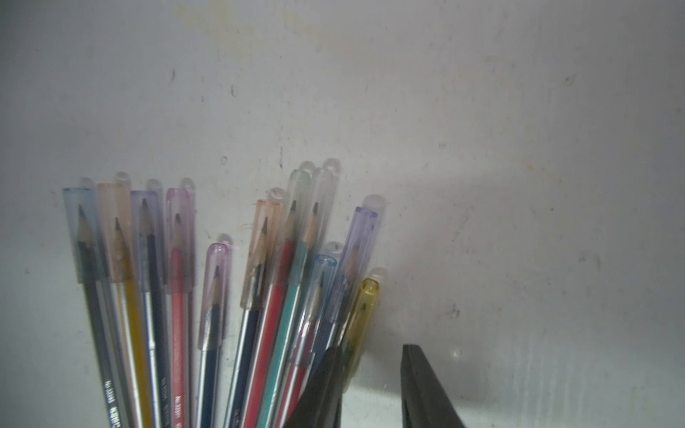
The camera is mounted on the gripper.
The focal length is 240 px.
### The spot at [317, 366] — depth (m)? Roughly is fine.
0.08m.

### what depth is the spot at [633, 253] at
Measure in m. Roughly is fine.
0.09m.

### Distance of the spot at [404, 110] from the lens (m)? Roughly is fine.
0.10m.

